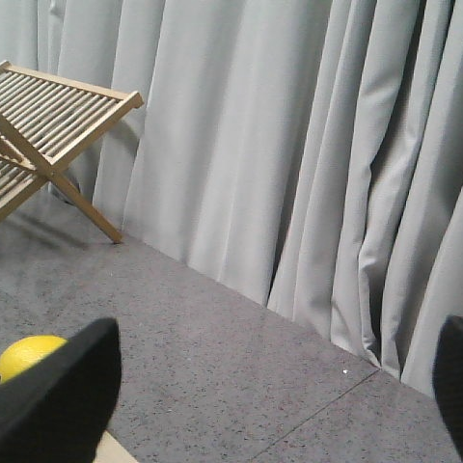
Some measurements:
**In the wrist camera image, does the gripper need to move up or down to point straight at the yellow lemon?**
It has to go down to point at the yellow lemon.

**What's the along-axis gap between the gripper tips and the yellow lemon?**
The yellow lemon: 21.9 cm.

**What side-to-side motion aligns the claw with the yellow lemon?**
About 20.1 cm left.

